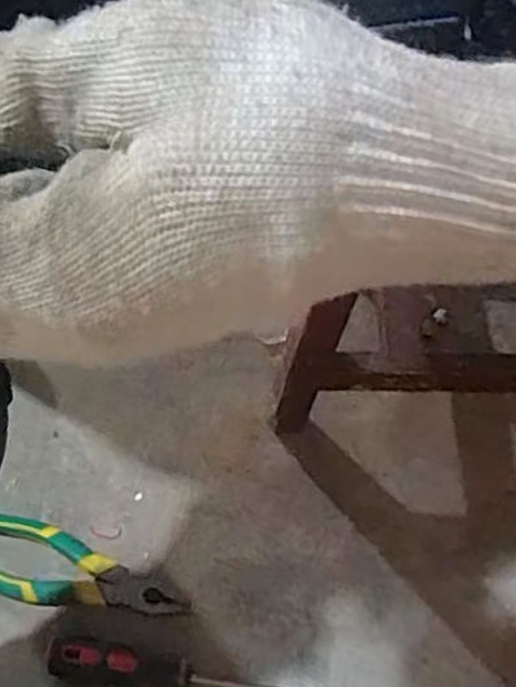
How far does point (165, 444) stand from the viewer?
2.200 ft

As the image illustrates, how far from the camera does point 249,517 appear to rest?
64.5 cm

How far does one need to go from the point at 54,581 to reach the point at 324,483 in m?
0.244

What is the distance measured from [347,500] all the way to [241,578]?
11.6 cm

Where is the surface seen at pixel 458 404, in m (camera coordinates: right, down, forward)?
(0.183, 0.058, 0.735)

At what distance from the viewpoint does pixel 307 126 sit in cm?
14.2

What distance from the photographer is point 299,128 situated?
0.463ft

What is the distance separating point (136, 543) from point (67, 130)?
509mm

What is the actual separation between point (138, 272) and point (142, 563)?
20.04 inches

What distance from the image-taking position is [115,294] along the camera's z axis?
139 millimetres

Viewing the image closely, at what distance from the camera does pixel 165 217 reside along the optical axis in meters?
0.138

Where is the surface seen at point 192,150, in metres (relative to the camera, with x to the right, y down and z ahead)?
(-0.013, -0.035, 0.138)

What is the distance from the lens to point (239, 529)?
637 mm

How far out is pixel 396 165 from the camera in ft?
0.498

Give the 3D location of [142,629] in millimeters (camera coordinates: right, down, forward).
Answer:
(-92, 222, 572)

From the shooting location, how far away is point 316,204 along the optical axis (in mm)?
146

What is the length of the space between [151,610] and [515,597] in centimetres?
29.9
